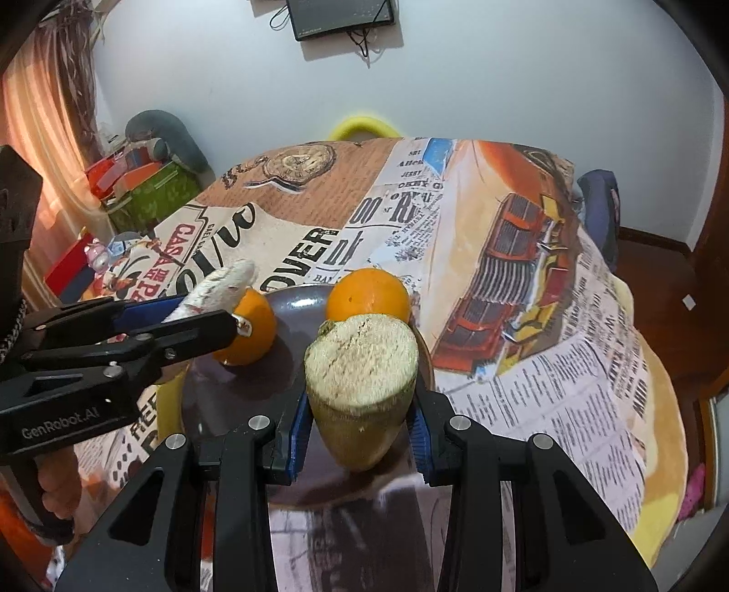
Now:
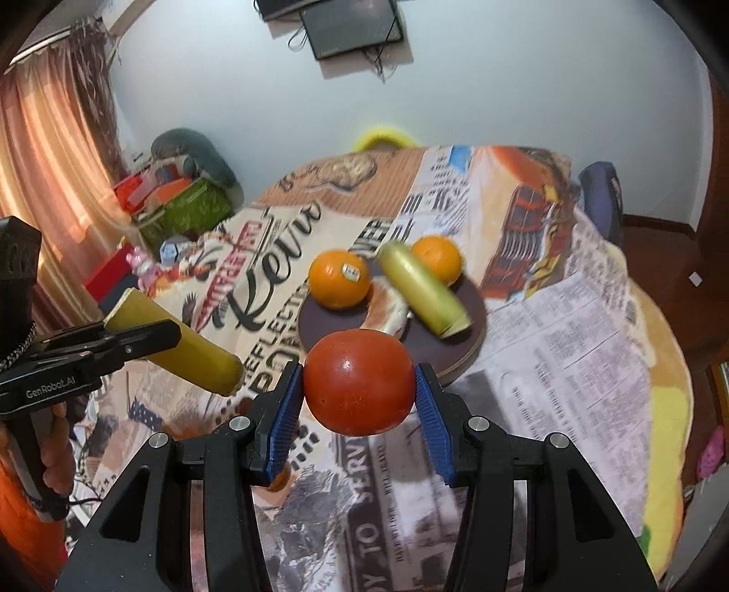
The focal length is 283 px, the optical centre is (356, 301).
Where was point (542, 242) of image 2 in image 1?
[535, 280]
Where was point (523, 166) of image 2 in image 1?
[517, 169]
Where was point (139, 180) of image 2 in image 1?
[110, 163]
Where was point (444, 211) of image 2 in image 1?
[405, 223]
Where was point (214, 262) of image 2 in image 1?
[137, 275]
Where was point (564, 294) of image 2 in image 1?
[556, 371]
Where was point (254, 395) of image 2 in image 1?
[146, 458]
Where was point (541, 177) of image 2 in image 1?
[539, 184]
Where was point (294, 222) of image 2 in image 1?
[221, 230]
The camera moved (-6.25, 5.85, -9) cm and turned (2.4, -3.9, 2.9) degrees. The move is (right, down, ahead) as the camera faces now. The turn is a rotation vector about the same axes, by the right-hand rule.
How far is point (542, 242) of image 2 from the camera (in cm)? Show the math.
Match in image 1: (535, 280)
Lens distortion: too large to triangulate
Depth by eye ≈ 31.1 cm
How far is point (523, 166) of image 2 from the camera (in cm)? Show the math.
Match in image 1: (517, 169)
Lens distortion: too large to triangulate
Depth by eye ≈ 40.7 cm
